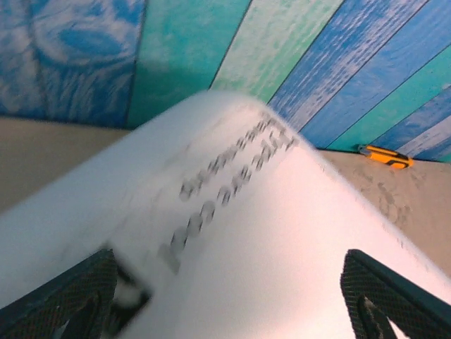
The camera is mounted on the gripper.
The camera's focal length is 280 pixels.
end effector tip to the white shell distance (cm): 4
